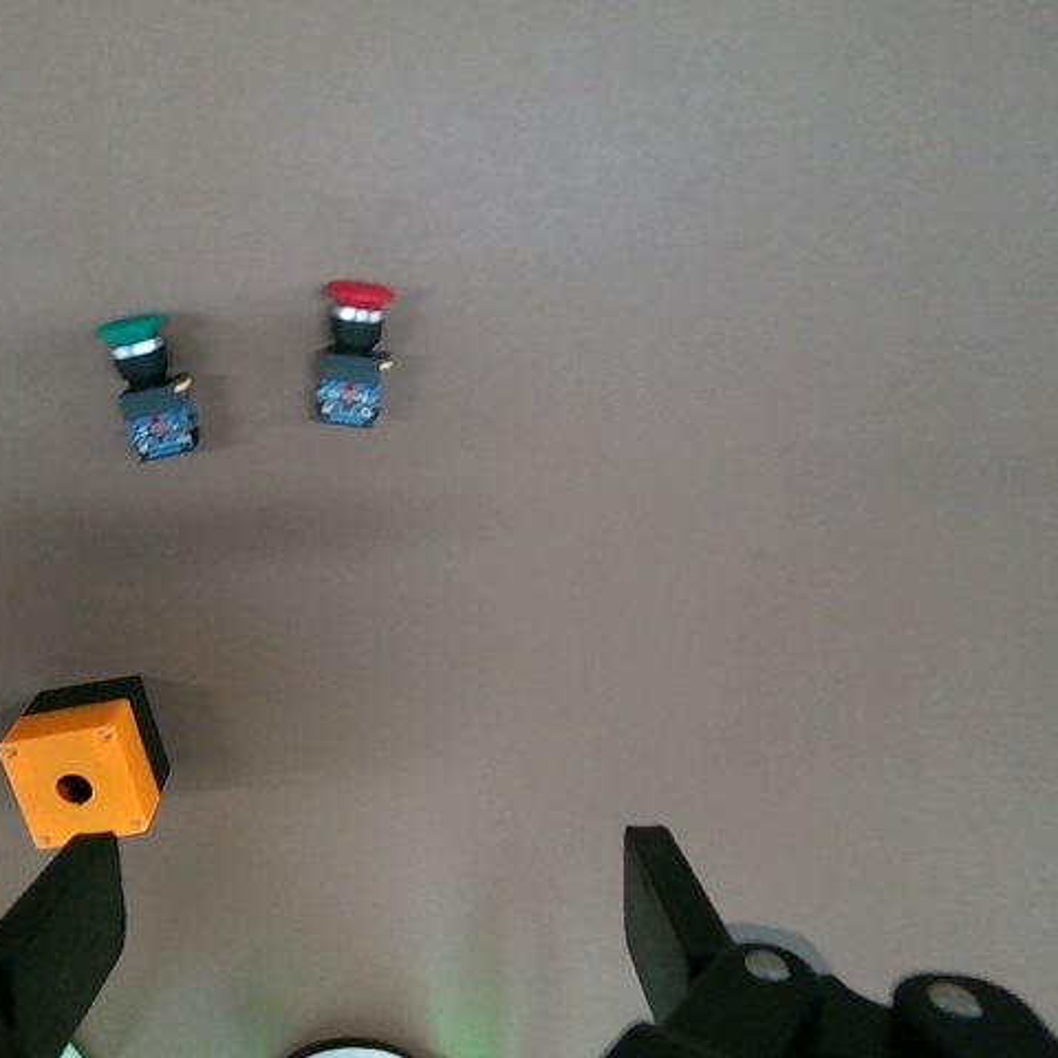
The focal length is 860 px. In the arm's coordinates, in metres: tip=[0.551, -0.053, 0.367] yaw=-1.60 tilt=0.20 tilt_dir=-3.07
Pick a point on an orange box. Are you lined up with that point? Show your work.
Orange box: at (84, 772)
Going straight down, the gripper lands at: (392, 437)
Offset right in the image ~ -0.192 m
Offset up in the image ~ -0.190 m
Image right, in the arm's axes = (cos(yaw), sin(yaw)) = (cos(-1.60), sin(-1.60)) = (-0.029, -1.000)
Image up, in the arm's axes = (-sin(yaw), cos(yaw)) = (1.000, -0.029)
Move = offset right * image right + offset up * image up = -0.192 * (-0.029, -1.000) + (-0.190) * (1.000, -0.029) = (-0.184, 0.198) m
Goal = tip + move = (0.551, -0.053) + (-0.184, 0.198) = (0.367, 0.145) m
Distance to move = sqrt((-0.184)**2 + 0.198**2) = 0.270 m
Lined up (within 0.02 m)? 0.270 >= 0.02, so no
